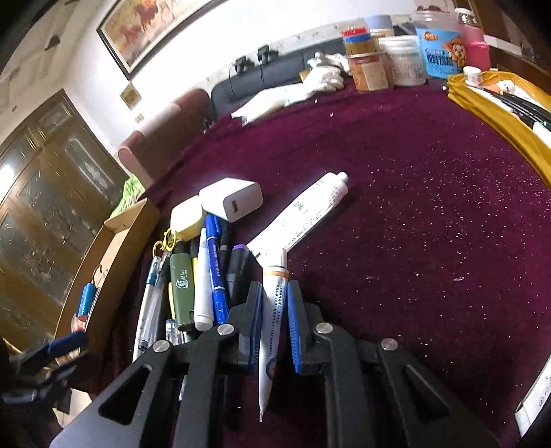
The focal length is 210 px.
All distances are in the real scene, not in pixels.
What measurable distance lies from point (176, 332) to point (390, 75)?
501mm

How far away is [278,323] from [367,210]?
114 millimetres

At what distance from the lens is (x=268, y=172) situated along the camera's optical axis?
0.869 ft

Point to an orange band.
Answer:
(276, 274)

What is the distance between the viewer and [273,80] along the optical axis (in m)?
1.211

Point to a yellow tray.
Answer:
(496, 103)

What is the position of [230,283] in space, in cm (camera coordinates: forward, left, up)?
(15.5, 3.4, -3.9)

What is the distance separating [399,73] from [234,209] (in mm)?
403

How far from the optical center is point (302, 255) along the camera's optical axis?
0.162 meters

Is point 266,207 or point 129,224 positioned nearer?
point 266,207

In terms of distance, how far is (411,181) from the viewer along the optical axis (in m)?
0.158

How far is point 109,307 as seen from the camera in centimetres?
19.4

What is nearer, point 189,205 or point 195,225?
point 195,225

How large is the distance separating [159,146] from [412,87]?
1.474m

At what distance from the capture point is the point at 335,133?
0.859 feet

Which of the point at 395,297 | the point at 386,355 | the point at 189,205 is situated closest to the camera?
the point at 386,355

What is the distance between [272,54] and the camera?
1178 mm

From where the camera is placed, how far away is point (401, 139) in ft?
0.652

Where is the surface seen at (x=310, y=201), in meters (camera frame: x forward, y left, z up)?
(0.175, -0.030, 0.025)
